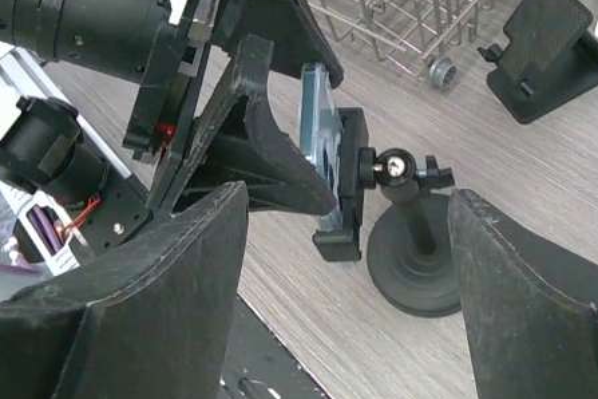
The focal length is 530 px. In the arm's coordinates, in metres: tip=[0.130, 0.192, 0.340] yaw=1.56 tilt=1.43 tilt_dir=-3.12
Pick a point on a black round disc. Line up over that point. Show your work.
Black round disc: at (416, 283)
Where the gripper would land: (446, 368)
Offset right in the image ≈ -0.020 m
Offset up in the image ≈ 0.067 m
Image right, in the arm's axes = (cos(yaw), sin(yaw)) = (cos(1.56), sin(1.56)) = (0.011, 1.000)
Image up, in the arm's axes = (-sin(yaw), cos(yaw)) = (-1.000, 0.011)
Move = offset right * image right + offset up * image up = -0.020 * (0.011, 1.000) + 0.067 * (-1.000, 0.011) = (-0.067, -0.019) m
Goal = tip + move = (0.130, 0.192) + (-0.067, -0.019) = (0.063, 0.173) m
Length of the move = sqrt((-0.067)^2 + (-0.019)^2) = 0.070 m
Lined up already (within 0.02 m)? 0.070 >= 0.02, so no
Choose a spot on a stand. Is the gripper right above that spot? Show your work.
Stand: at (554, 59)
Where the gripper would land: (446, 368)
Offset right in the image ≈ 0.119 m
Offset up in the image ≈ 0.232 m
Image right, in the arm's axes = (cos(yaw), sin(yaw)) = (cos(1.56), sin(1.56)) = (0.011, 1.000)
Image up, in the arm's axes = (-sin(yaw), cos(yaw)) = (-1.000, 0.011)
Move = offset right * image right + offset up * image up = 0.119 * (0.011, 1.000) + 0.232 * (-1.000, 0.011) = (-0.231, 0.122) m
Goal = tip + move = (0.130, 0.192) + (-0.231, 0.122) = (-0.101, 0.314) m
Length of the move = sqrt((-0.231)^2 + 0.122^2) = 0.261 m
Lined up (within 0.02 m)? 0.261 >= 0.02, so no
